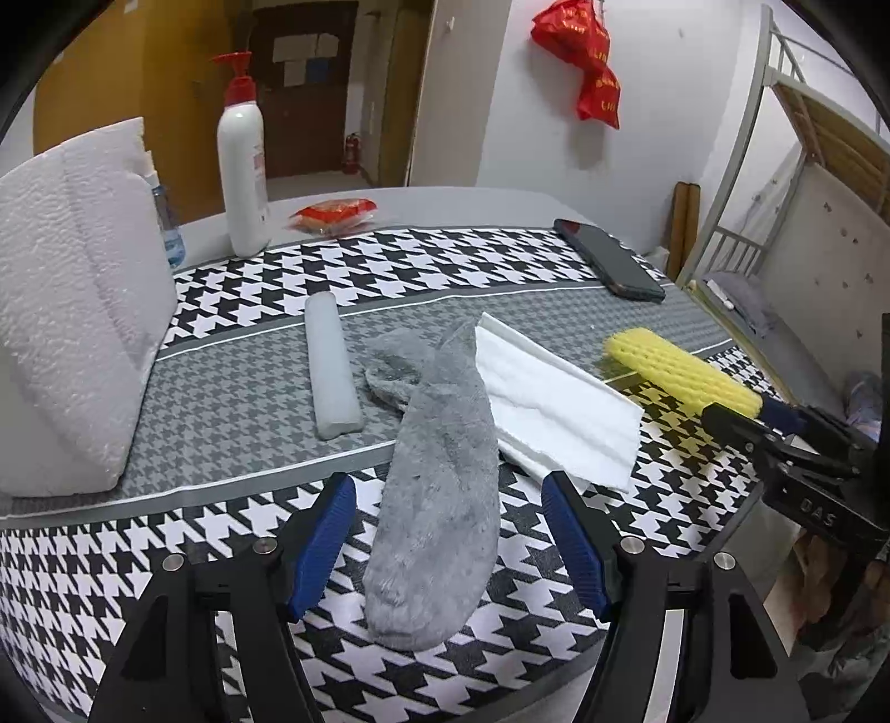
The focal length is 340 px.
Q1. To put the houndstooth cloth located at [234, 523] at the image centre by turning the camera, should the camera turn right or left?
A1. left

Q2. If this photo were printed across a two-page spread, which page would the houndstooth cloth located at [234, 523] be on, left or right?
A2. left

